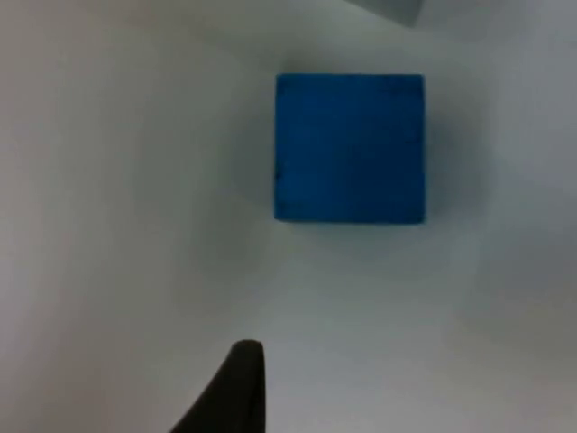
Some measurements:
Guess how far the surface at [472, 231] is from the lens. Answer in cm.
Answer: 22.2 cm
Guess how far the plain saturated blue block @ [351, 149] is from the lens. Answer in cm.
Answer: 18.0 cm
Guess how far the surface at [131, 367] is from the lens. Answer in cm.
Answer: 22.7 cm
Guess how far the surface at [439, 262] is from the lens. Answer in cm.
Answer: 22.2 cm
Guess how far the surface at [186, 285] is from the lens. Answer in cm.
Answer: 22.8 cm
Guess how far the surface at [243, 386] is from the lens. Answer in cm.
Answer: 9.7 cm
